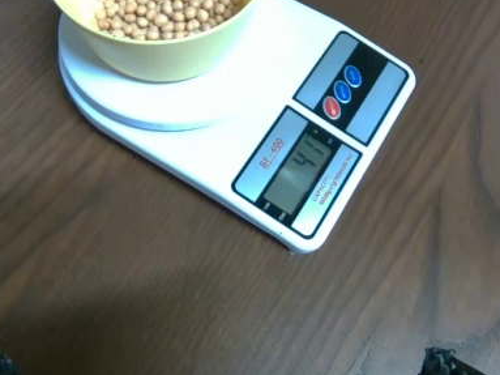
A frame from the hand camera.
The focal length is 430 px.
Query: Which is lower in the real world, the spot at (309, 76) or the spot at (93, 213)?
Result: spot at (93, 213)
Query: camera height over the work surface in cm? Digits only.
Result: 23.9
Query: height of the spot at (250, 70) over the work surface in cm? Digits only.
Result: 3.0
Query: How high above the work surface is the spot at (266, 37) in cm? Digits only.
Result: 2.9
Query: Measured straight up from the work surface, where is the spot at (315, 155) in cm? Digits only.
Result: 1.8
